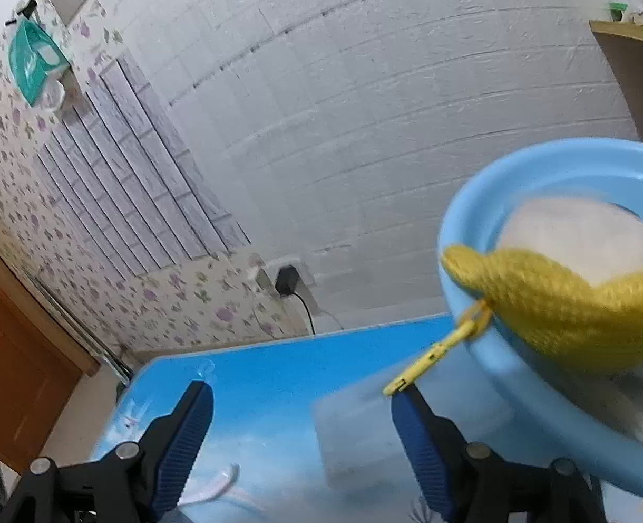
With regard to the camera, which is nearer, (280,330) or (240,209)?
(240,209)

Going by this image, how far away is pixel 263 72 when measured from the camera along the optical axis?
21.06 inches

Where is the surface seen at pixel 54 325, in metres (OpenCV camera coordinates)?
(-1.587, 0.329, 1.416)

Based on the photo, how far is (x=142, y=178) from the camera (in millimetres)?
737

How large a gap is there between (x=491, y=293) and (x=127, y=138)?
2.786 ft

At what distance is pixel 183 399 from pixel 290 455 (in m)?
0.132

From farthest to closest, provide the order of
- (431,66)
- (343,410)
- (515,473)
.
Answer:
(431,66) > (343,410) > (515,473)

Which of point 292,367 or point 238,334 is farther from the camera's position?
point 238,334

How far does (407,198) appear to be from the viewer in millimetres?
643

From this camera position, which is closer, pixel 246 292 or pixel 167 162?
pixel 167 162

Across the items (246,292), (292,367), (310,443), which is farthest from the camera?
(246,292)

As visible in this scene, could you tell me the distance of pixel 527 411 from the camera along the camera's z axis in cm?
7.3

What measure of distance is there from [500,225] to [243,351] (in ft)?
0.827

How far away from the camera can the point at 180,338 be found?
46.56 inches

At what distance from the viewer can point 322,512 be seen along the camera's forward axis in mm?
146

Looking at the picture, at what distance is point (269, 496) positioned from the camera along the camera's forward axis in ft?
0.543

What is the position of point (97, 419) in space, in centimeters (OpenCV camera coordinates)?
(-113.4, 76.6, 119.9)

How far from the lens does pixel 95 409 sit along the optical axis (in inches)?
49.89

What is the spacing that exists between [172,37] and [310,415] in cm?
70.8

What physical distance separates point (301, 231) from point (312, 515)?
25.43 inches

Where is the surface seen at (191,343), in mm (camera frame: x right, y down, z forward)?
(-521, 321, 1189)

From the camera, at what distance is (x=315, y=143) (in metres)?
0.613

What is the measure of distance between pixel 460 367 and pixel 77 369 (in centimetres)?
228.4
